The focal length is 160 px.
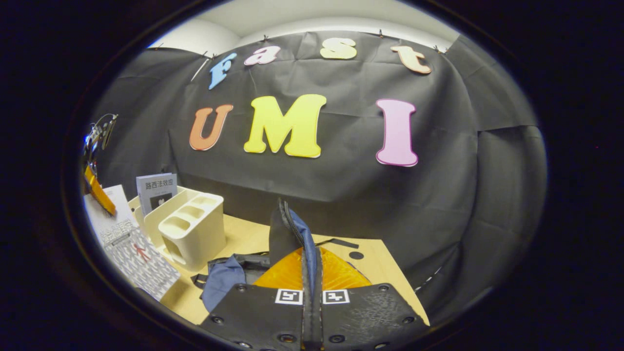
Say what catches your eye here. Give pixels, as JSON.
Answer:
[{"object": "schoolbag", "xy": [287, 234]}]

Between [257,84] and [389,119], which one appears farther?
[257,84]

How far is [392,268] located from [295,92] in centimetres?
86.7

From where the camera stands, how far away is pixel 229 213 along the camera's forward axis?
29.08 inches

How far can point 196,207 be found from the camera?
1.223ft

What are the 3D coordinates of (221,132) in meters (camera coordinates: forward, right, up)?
(0.674, -0.450, 0.334)

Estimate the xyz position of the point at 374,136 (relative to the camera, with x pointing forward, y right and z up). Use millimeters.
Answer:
(511, 233, 220)

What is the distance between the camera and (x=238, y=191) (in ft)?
2.22

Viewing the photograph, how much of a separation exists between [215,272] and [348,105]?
0.75 meters

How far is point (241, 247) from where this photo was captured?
1.605ft

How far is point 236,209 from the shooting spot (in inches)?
28.24

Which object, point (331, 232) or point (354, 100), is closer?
point (354, 100)

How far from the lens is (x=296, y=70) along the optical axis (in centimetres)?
55.8

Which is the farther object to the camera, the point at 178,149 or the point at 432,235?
the point at 178,149

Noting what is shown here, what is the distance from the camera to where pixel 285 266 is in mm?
102

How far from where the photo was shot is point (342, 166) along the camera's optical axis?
56.1 centimetres

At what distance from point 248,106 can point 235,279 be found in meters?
0.78

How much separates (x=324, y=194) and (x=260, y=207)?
0.29m
